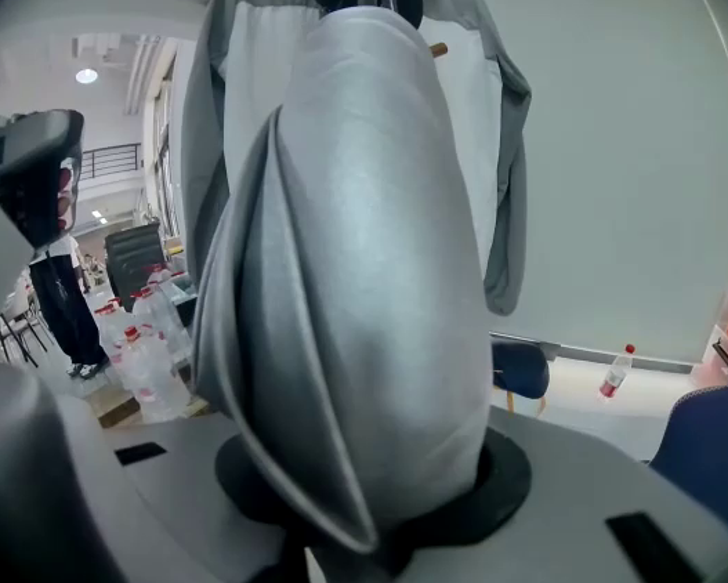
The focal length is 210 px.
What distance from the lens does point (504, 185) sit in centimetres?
28.6

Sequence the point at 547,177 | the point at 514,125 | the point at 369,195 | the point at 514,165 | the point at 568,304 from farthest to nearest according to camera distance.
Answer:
the point at 568,304 > the point at 547,177 > the point at 514,165 > the point at 514,125 > the point at 369,195

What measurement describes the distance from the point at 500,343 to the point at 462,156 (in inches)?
27.56

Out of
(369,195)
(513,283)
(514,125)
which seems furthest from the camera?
(513,283)

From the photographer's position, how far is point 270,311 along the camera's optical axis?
0.174ft

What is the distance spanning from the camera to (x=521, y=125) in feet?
0.70

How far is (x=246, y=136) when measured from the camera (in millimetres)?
190

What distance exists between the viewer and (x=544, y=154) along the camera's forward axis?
0.43 meters

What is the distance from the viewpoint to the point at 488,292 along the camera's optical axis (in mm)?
403

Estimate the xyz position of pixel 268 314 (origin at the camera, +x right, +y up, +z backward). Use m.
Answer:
(-0.025, -0.006, -0.053)

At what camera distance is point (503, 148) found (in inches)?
9.43

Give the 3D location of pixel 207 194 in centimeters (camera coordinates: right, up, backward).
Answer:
(-19.1, 11.7, -20.9)

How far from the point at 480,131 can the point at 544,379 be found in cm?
77.3

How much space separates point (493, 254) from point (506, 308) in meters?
0.11

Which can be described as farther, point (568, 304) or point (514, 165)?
point (568, 304)

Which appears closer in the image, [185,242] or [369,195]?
[369,195]

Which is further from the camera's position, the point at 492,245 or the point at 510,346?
the point at 510,346

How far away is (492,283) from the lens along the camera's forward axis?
38.9cm

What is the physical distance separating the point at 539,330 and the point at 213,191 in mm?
984

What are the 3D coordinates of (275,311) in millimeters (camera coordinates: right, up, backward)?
(-23, -5, -52)

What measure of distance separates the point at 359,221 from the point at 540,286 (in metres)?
0.81

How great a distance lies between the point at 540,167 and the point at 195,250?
0.84 meters

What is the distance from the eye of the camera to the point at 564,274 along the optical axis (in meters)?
0.53
